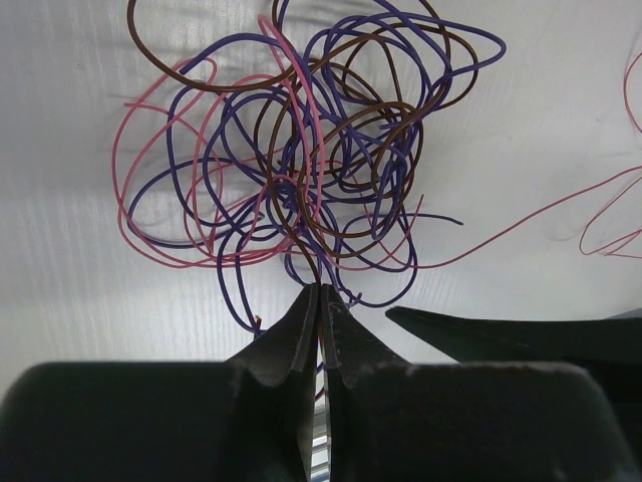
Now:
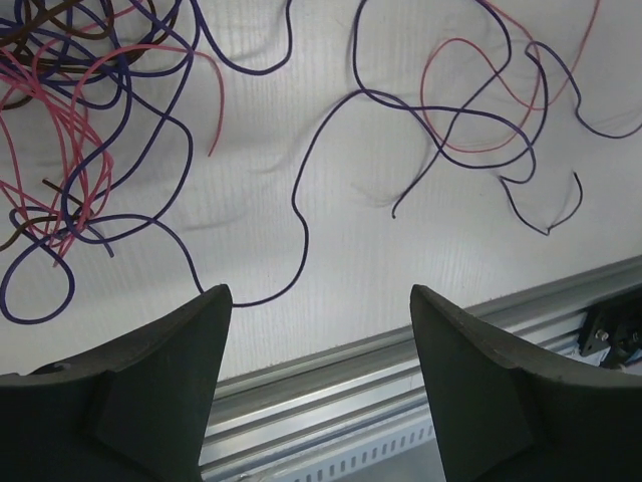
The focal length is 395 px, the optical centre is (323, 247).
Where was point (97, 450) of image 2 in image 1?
on the gripper
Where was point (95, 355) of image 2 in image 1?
on the gripper
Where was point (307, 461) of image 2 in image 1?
out of view
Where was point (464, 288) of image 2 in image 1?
hidden
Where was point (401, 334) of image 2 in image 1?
hidden
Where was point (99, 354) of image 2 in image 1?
on the gripper
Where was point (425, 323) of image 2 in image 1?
on the gripper
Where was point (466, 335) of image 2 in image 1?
on the gripper
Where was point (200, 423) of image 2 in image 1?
on the gripper
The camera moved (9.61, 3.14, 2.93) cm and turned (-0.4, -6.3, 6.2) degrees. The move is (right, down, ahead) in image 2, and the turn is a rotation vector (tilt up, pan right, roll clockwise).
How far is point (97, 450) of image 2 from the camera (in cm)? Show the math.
Same point in image 1: it moves with the camera, so can't triangulate
Estimated depth ≈ 6.6 cm
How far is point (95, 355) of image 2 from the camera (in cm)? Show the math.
Same point in image 1: it moves with the camera, so can't triangulate
Estimated depth ≈ 8.1 cm
